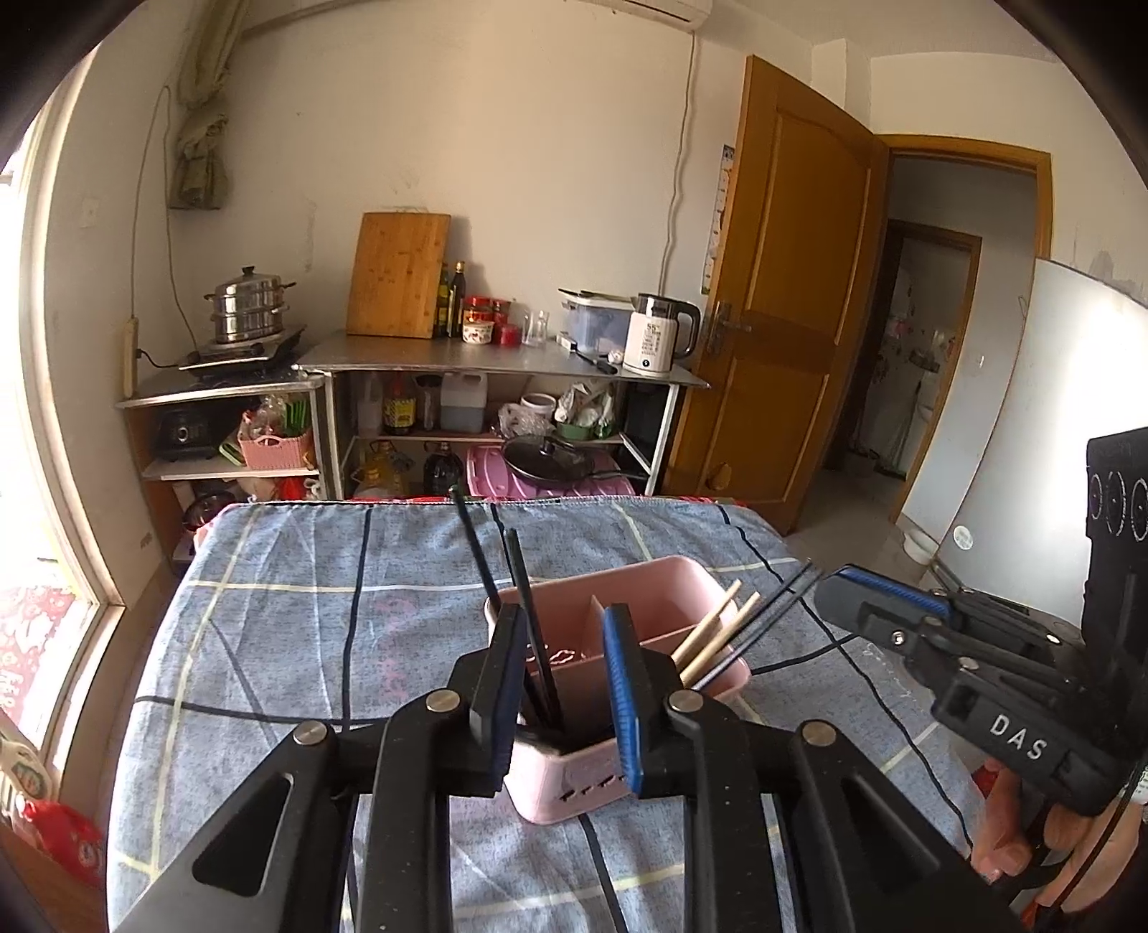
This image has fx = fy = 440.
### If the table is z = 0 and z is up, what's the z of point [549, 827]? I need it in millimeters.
0 mm

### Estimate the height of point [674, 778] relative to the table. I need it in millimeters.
237 mm

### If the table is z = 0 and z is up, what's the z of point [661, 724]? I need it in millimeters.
237 mm

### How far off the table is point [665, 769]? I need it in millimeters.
238 mm

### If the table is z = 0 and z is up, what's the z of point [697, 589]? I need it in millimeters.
122 mm

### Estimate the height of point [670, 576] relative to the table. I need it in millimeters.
123 mm

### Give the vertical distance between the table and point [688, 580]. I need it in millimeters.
123 mm

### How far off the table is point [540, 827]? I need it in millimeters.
0 mm

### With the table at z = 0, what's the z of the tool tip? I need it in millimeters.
212 mm

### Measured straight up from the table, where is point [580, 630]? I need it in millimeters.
96 mm

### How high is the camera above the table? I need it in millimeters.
310 mm

